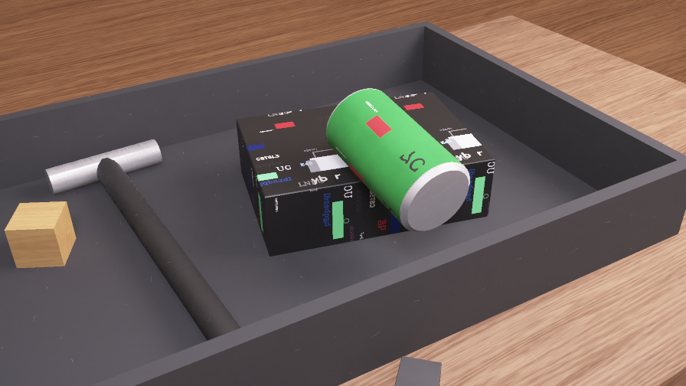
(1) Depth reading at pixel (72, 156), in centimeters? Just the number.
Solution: 74.3
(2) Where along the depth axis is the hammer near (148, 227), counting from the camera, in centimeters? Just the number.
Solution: 62.4
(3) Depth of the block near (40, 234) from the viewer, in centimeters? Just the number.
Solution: 60.0
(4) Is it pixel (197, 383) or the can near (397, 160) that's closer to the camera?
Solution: pixel (197, 383)
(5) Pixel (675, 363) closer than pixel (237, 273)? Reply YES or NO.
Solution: YES
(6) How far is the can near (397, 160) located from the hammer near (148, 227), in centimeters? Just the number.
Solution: 22.8
